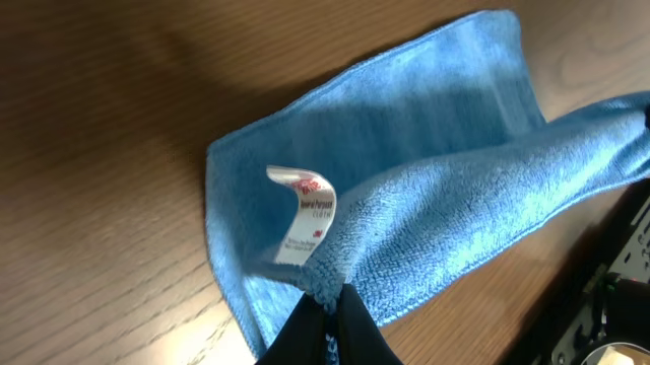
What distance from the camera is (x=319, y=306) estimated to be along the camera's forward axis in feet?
0.25

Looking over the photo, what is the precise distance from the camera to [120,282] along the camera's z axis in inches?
5.98

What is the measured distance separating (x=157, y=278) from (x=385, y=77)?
17.8cm

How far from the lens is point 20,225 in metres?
0.14

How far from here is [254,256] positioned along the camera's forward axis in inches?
6.86

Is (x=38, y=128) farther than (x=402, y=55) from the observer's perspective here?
No

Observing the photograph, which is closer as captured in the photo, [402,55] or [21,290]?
[21,290]

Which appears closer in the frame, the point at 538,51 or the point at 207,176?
the point at 207,176

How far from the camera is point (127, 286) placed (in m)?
0.15

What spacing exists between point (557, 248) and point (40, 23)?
1.386 ft

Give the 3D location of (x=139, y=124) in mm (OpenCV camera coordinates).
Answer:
(-88, -28, 154)

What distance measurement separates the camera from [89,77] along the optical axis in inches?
5.67

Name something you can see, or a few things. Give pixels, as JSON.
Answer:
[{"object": "cloth", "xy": [407, 161]}, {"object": "small white tag", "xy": [303, 212]}]

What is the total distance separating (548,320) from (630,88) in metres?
0.31

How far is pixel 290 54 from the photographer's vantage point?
0.618ft

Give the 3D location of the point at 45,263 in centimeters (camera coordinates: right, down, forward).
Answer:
(-12.0, 3.4, 13.9)

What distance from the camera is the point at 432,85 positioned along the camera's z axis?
238 mm

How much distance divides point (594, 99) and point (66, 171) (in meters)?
0.47
